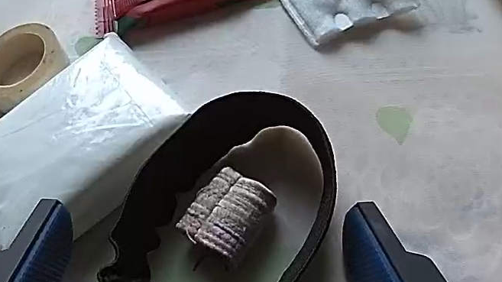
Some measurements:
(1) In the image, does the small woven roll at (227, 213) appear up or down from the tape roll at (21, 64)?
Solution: down
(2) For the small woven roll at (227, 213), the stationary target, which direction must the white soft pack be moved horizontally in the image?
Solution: right
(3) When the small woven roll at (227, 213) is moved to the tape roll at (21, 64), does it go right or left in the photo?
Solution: left
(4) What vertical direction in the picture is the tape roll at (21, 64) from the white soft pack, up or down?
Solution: up
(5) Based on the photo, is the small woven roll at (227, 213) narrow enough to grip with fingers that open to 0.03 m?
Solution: yes
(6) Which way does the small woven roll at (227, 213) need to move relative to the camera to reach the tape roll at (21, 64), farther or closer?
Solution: farther
